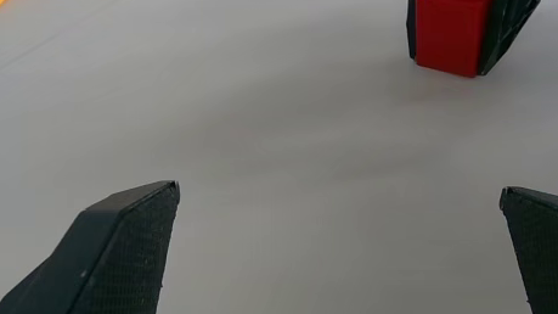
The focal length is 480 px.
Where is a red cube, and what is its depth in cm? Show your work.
Position in the image: (455, 20)
Endpoints: (416, 9), (485, 24)
Apparent size = sqrt((485 - 416)^2 + (24 - 9)^2) = 71 px
Actual size: about 3.3 cm
Distance = focal length * actual size / apparent size = 480 * 3.3 / 71 = 22.3 cm
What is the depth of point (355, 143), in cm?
21.3
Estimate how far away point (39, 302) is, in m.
0.060
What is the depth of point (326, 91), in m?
0.246
